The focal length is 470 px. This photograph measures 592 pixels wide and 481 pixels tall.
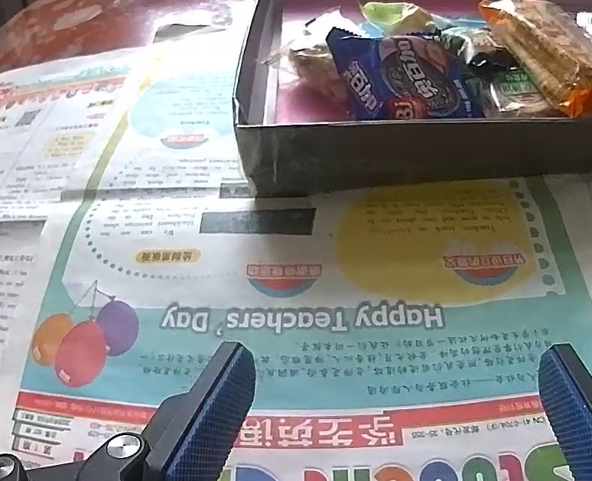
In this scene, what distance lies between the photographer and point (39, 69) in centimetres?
36.6

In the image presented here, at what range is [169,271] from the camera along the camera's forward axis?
0.204 meters

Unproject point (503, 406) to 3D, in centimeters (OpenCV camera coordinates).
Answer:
(7.1, 6.0, 14.8)

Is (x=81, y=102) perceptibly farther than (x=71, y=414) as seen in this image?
Yes

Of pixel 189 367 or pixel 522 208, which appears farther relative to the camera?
pixel 522 208

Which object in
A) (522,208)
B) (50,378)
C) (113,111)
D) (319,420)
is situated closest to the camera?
(319,420)

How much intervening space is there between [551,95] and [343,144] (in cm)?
10.5

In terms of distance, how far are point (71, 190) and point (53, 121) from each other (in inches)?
3.65

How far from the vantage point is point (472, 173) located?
0.215m

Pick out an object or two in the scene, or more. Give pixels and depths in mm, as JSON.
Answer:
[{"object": "newspaper", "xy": [335, 284], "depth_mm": 191}, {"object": "tray", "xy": [488, 161], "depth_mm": 207}]

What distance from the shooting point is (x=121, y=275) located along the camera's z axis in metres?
0.206

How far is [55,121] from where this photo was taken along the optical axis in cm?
30.2

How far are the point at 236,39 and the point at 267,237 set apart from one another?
0.205m

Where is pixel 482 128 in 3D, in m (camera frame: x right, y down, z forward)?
(0.079, -0.049, 0.189)

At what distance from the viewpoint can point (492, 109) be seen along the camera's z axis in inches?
8.21

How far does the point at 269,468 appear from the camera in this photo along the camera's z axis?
0.479 feet

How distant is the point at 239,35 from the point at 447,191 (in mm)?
223

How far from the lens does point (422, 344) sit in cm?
16.9
